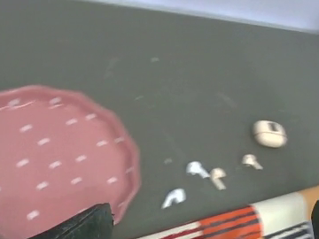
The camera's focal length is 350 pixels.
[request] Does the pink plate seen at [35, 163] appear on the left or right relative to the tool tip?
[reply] Left, no doubt.
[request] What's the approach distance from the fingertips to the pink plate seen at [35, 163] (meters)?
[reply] Around 0.161 m forward.
